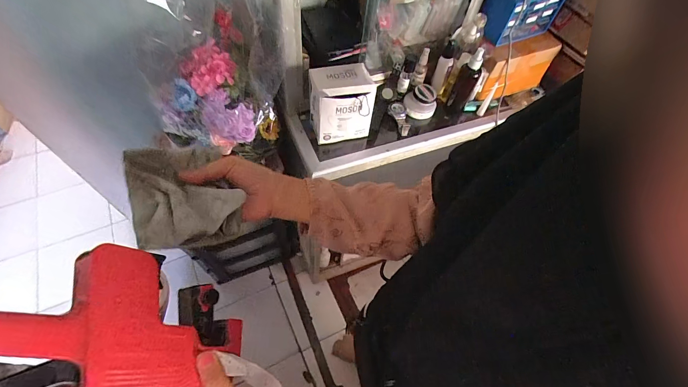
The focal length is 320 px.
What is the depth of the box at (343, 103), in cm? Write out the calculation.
Opposite edges: (344, 64), (344, 140)
True size ≈ 16.9 cm
Size in the image = 140 - 64 = 76 px
Depth = focal length · true size / size in the image = 320 · 16.9 / 76 = 71.2 cm
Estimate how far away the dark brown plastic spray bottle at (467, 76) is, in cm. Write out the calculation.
Opposite edges: (480, 47), (454, 113)
True size ≈ 17.4 cm
Size in the image = √((480 - 454)² + (113 - 47)²) = 71 px
Depth = focal length · true size / size in the image = 320 · 17.4 / 71 = 78.4 cm
